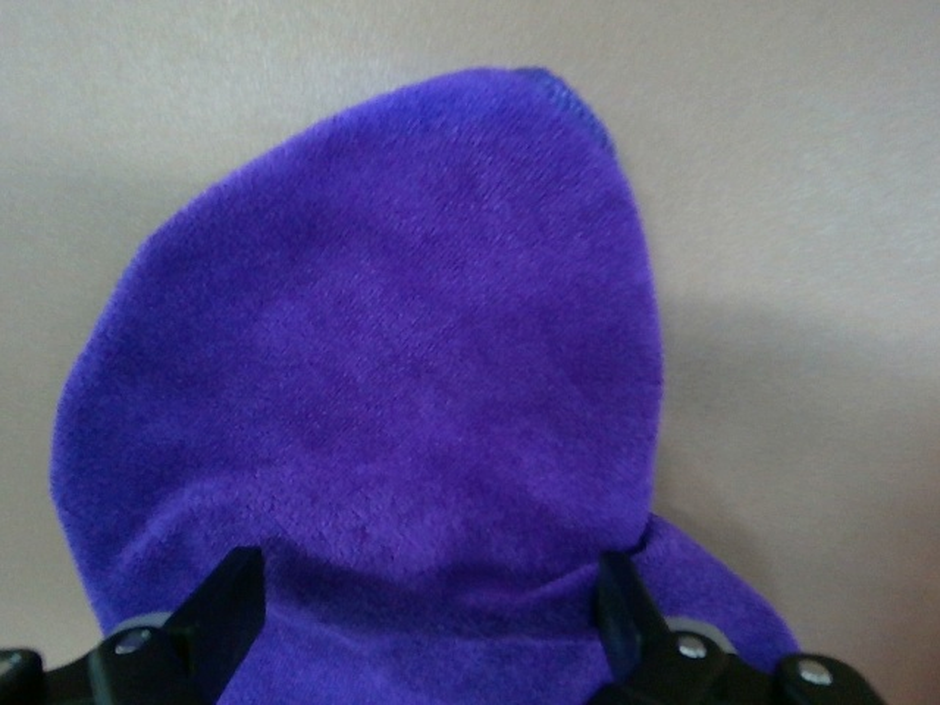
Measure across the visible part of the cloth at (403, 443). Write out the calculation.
Real size ~ 16.7 cm
Edges: (76, 562), (660, 351)
Apparent size = sqrt((660 - 76)**2 + (562 - 351)**2) = 621 px
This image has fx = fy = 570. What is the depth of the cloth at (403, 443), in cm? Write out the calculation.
Depth = focal length * real size / apparent size = 570 * 16.7 / 621 = 15.3 cm
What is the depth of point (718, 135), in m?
0.143
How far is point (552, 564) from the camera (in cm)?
15.1
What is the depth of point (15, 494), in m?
0.172
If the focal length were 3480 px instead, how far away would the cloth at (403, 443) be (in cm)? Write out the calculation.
Depth = focal length * real size / apparent size = 3480 * 16.7 / 621 = 93.6 cm
